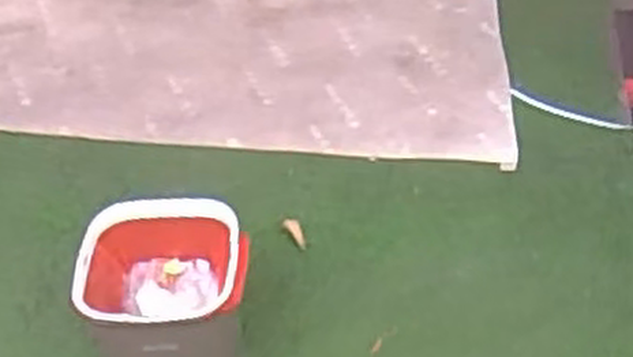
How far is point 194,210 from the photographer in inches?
61.08

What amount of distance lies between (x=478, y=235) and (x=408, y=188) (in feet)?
0.565

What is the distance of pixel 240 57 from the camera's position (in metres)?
2.271

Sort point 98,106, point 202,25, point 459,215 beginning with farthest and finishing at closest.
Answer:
point 202,25
point 98,106
point 459,215

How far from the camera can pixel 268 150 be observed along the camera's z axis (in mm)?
1999

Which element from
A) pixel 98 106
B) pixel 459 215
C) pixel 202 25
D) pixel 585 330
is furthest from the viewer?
pixel 202 25

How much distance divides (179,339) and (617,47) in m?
1.284

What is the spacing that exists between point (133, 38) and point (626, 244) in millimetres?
1170

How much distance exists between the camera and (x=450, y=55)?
2216 millimetres

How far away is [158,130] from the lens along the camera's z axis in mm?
2047

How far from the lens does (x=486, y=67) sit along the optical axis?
2186 millimetres

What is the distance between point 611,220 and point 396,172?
0.413m

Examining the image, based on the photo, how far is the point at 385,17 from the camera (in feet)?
7.554

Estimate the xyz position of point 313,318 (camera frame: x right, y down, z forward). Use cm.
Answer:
(-0.6, 24.0, 172.8)

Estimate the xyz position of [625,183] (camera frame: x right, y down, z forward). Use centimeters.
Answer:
(59.1, 0.9, 189.6)

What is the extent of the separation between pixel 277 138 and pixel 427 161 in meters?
0.307

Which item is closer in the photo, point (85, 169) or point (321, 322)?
point (321, 322)

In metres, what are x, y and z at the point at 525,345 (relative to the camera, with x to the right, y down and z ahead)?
(0.348, 0.278, 1.651)

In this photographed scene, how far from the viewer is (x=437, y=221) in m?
1.836

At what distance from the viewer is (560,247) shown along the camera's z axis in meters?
1.775

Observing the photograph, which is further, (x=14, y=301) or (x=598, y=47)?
(x=598, y=47)

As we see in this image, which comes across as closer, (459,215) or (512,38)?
(459,215)

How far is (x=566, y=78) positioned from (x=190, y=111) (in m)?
0.809
